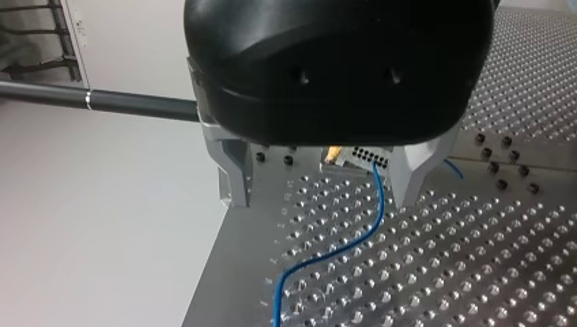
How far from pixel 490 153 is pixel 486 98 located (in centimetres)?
15.9

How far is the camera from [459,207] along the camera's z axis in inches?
14.96

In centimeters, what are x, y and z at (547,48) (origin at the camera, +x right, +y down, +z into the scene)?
(47.1, -23.7, 76.6)

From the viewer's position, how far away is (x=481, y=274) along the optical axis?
316 mm

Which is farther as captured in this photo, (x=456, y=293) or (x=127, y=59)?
(x=127, y=59)

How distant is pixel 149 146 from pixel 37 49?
822mm

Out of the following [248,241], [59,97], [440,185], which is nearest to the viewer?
[248,241]

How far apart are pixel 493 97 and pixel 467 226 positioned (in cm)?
29.8

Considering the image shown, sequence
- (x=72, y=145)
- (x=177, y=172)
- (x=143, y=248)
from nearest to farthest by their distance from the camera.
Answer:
(x=143, y=248) < (x=177, y=172) < (x=72, y=145)

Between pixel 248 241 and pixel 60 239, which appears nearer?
pixel 248 241

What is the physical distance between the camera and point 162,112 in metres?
0.580

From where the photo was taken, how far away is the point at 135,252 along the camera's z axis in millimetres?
1232

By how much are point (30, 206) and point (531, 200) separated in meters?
1.455

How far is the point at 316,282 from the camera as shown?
302 millimetres

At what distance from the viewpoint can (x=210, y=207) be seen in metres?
1.407

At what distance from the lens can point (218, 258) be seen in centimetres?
31.6

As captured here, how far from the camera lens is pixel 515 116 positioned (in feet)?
1.757

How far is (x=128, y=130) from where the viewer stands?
1776 mm

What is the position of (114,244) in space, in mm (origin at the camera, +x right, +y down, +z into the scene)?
(-537, 205, 1250)

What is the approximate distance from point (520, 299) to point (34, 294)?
117.1cm

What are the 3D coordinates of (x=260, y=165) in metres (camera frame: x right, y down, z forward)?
(-0.033, -0.011, 0.419)

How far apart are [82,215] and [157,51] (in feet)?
2.386

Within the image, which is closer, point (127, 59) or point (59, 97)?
point (59, 97)
